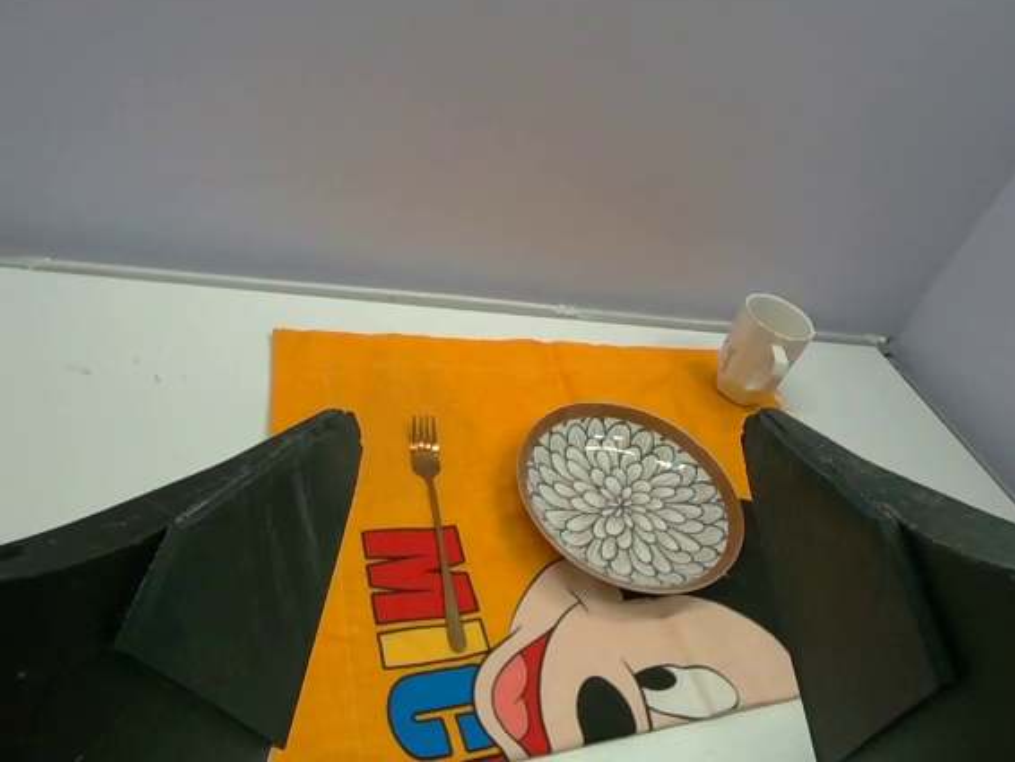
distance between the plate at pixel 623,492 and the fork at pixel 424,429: 7.3 inches
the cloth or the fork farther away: the fork
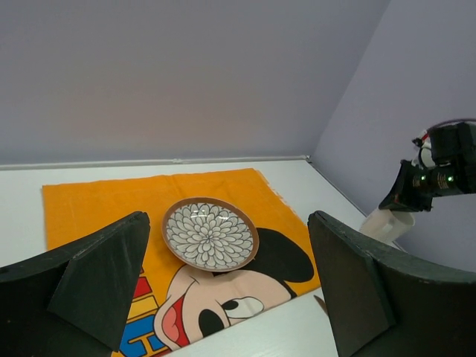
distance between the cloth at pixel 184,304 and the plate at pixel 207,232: 6.8 inches
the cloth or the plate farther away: the plate
